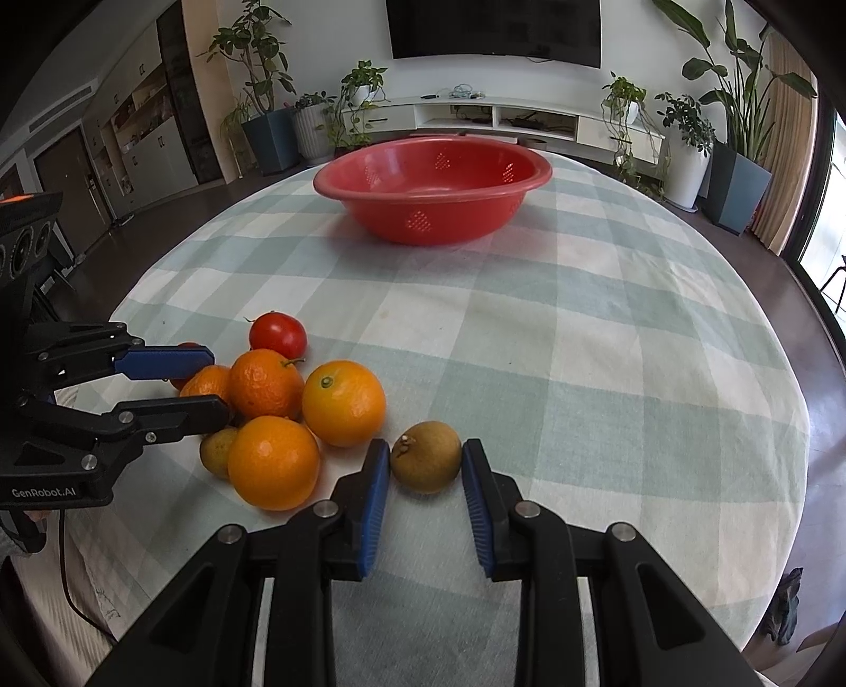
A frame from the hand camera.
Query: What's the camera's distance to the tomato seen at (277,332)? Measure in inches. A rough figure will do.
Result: ~6 in.
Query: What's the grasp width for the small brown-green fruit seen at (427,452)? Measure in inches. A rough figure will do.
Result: ~1 in.
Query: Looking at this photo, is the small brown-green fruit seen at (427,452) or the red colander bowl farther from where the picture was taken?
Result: The red colander bowl.
